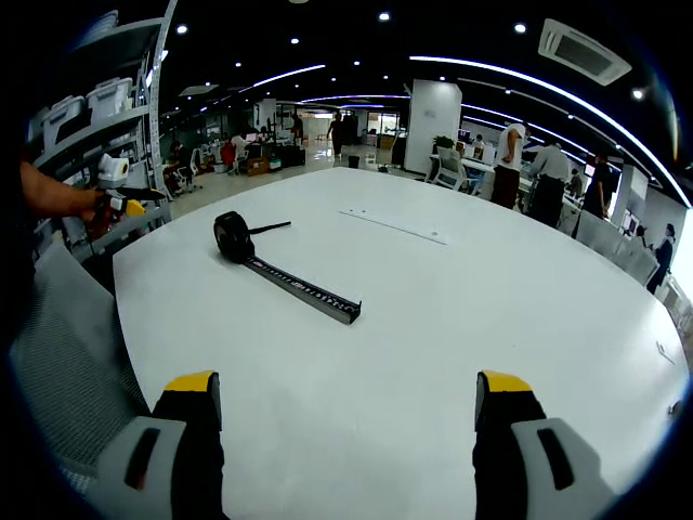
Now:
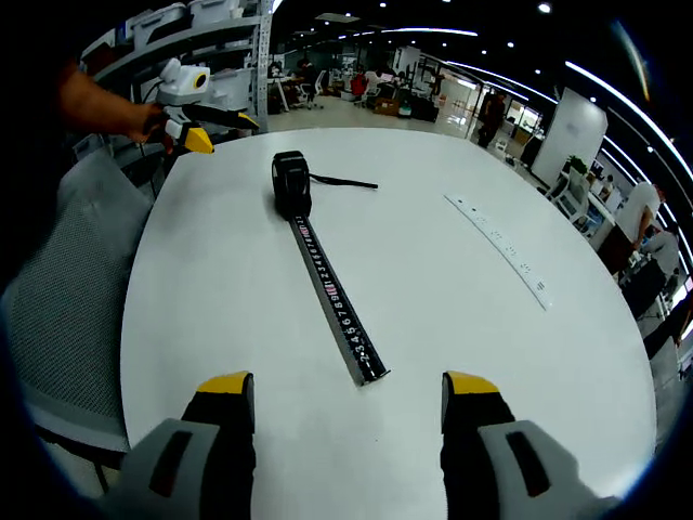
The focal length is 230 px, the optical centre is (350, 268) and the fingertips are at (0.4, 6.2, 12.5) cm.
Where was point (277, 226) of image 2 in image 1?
[236, 270]
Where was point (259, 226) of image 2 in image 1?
[222, 274]
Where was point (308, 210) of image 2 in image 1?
[253, 252]
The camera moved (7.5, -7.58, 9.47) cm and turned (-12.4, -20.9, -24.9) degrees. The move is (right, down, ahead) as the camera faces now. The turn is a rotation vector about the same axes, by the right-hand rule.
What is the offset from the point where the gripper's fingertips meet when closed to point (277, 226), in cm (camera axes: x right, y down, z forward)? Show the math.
Same point in image 1: (236, 270)
Lens distortion: too large to triangulate
Depth by eye ≈ 30.1 cm
Right of the camera ≈ -10.0 cm
Down from the camera ≈ -5.8 cm
From the fingertips = (right, down, depth) - fingertips = (-10.0, -5.8, 30.1) - (0.4, 6.2, 12.5) = (-10.4, -12.0, 17.6) cm
Between the fingers? no
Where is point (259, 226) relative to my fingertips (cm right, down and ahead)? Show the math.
Same point in image 1: (222, 274)
Lens distortion: too large to triangulate
Depth by eye ≈ 29.8 cm
Right of the camera ≈ -12.7 cm
Down from the camera ≈ -5.8 cm
From the fingertips = (right, down, depth) - fingertips = (-12.7, -5.8, 29.8) - (0.4, 6.2, 12.5) = (-13.1, -12.0, 17.3) cm
Between the fingers? no
